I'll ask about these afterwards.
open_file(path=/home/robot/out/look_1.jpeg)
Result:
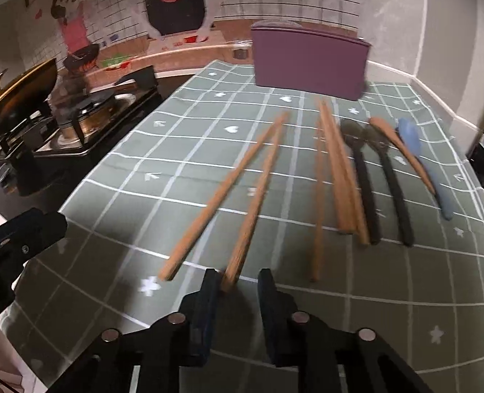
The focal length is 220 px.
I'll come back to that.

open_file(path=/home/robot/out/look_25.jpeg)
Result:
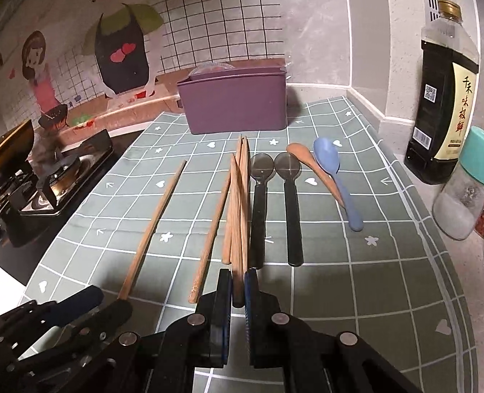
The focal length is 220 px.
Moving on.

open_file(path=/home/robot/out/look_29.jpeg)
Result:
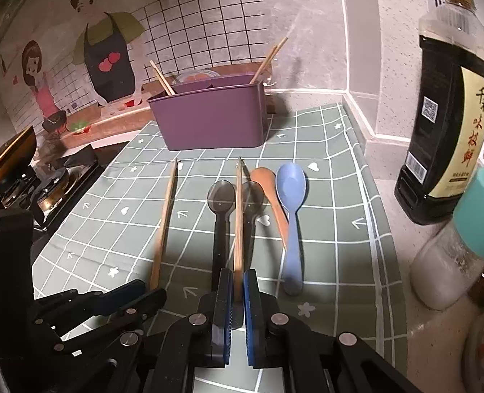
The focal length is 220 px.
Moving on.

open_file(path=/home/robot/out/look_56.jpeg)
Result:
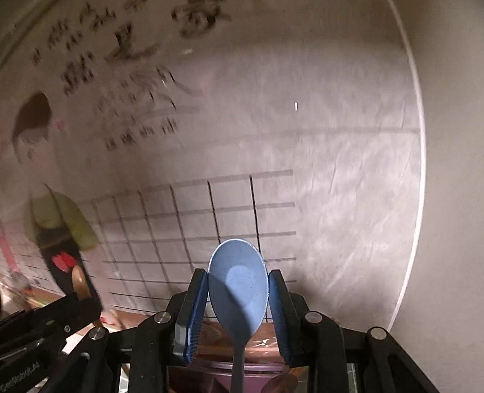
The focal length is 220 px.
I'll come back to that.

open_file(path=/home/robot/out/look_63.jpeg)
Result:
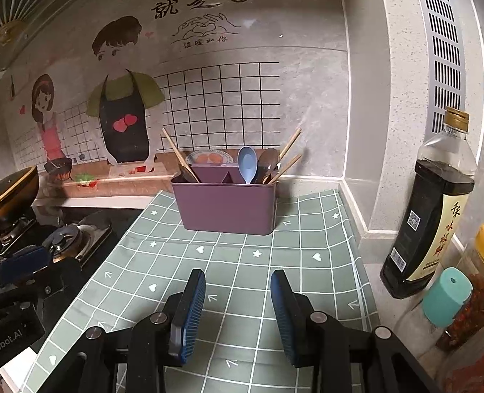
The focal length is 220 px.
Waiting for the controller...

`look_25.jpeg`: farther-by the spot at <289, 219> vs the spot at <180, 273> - 31mm
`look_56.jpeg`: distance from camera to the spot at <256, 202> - 213mm
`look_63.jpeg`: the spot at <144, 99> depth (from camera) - 466mm
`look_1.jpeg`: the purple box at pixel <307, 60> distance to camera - 286mm
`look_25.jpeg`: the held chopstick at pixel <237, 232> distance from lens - 191mm
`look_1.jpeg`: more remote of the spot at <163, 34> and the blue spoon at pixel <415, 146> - The spot at <163, 34>
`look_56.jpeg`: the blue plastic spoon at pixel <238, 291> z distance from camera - 113mm
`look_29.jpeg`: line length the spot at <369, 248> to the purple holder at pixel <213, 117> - 275mm
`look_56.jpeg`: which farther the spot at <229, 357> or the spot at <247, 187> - The spot at <229, 357>
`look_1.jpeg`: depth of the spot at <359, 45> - 236mm
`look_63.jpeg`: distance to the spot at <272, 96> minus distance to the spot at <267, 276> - 106mm
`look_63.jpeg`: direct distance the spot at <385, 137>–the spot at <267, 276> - 263mm
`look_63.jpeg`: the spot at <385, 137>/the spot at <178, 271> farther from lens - The spot at <178, 271>
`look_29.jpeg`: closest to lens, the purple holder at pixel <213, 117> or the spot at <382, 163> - The spot at <382, 163>
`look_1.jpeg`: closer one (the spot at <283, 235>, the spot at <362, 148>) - The spot at <283, 235>
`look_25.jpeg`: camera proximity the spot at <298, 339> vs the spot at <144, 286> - The spot at <298, 339>
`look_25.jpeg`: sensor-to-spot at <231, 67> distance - 443mm
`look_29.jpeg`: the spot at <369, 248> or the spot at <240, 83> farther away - The spot at <240, 83>
